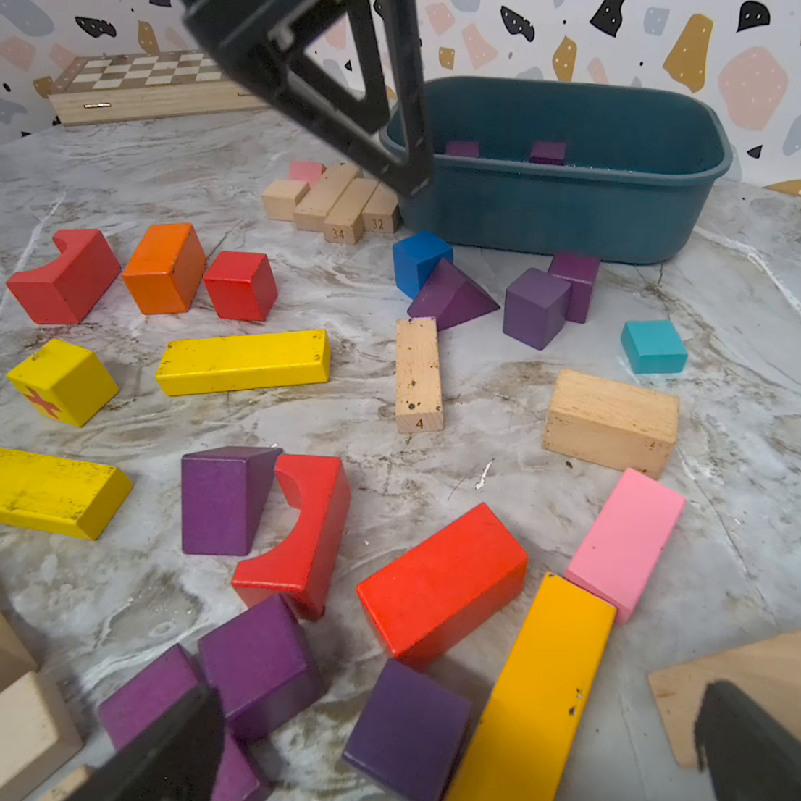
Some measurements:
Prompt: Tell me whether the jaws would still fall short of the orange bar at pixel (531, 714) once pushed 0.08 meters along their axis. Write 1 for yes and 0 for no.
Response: 0

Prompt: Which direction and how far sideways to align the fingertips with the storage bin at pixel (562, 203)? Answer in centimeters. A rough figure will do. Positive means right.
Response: 6

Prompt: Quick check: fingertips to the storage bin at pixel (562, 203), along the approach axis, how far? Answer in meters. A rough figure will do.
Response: 0.28

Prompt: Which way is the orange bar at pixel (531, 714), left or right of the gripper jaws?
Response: right

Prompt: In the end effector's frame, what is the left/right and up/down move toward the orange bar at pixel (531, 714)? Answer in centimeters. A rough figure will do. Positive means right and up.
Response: [2, -6]

